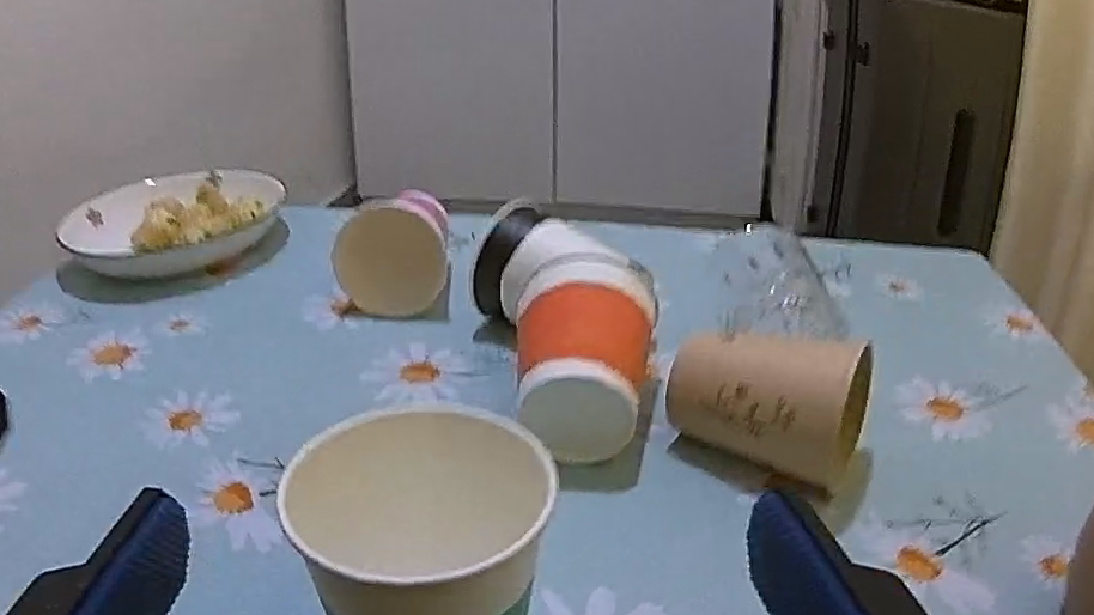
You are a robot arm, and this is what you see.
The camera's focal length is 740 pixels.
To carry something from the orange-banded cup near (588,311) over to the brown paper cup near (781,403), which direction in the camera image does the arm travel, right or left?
Right.

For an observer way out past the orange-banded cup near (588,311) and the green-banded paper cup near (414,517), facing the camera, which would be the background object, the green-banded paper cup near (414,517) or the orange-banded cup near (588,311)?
The green-banded paper cup.

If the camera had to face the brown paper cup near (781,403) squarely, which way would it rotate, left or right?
Right.

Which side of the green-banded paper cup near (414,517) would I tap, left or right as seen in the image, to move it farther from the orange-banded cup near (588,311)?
Right.

